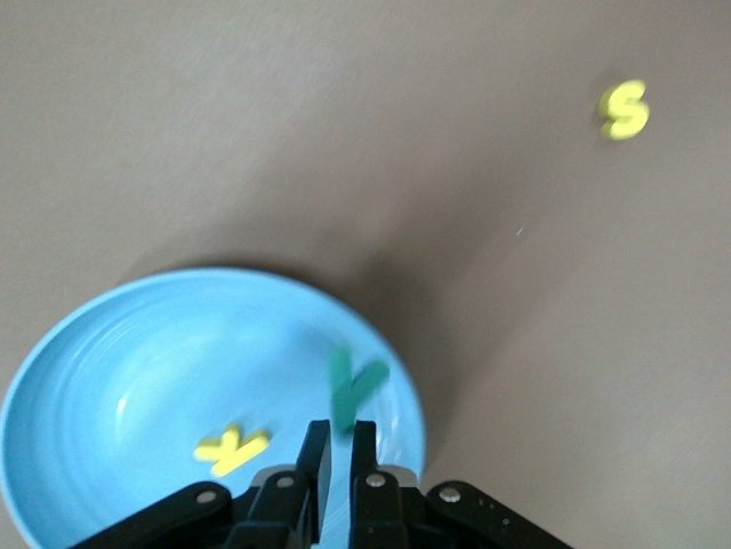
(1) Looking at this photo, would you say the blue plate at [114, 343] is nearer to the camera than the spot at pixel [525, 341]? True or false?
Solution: True
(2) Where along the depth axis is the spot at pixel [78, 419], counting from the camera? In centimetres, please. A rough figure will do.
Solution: 22 centimetres
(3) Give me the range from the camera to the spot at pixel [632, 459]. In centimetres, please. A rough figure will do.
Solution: 28 centimetres
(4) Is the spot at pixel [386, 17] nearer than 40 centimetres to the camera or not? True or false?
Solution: True
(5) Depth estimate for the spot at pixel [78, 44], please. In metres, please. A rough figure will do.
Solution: 0.18 metres
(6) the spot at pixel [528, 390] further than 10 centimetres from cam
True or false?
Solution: True
